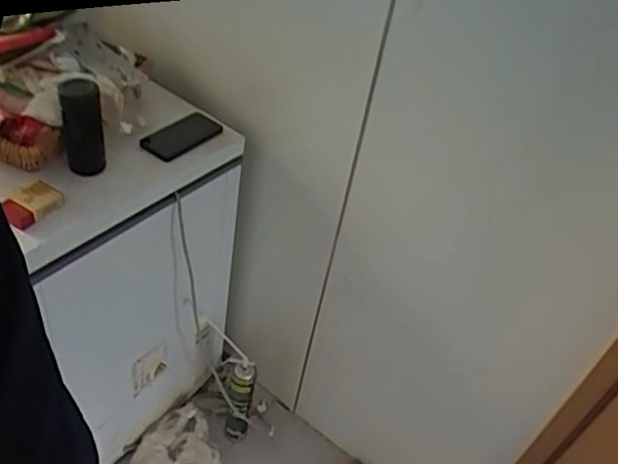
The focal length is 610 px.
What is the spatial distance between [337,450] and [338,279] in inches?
20.48

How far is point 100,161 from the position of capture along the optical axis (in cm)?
108.6

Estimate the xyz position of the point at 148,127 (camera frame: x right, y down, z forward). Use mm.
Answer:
(-322, -209, 1225)

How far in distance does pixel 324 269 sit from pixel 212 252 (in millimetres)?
266

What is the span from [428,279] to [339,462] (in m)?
0.669

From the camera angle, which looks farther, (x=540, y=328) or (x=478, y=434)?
(x=478, y=434)

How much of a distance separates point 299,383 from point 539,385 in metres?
0.677

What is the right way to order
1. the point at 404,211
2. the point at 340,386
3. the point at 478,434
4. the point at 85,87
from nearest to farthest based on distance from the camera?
the point at 85,87, the point at 404,211, the point at 478,434, the point at 340,386

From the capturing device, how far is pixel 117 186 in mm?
1165

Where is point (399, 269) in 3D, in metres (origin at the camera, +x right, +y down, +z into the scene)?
(0.187, 0.077, 1.264)

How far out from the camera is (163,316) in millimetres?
1396

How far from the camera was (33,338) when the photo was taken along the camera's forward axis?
261 millimetres

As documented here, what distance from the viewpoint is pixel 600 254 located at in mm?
867

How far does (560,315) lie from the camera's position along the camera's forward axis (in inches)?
39.92

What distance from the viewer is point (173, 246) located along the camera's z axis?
1.250 metres

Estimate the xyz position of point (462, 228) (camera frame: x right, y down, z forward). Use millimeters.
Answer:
(257, -6, 1022)

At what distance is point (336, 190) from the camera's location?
1.287 meters

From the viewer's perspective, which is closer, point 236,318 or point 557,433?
point 557,433

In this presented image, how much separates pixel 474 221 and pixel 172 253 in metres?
0.623

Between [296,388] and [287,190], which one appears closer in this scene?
[287,190]

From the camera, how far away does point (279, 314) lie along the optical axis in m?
1.593

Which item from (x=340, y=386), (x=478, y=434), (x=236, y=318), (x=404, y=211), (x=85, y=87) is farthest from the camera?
(x=236, y=318)

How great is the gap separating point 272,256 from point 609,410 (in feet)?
2.725
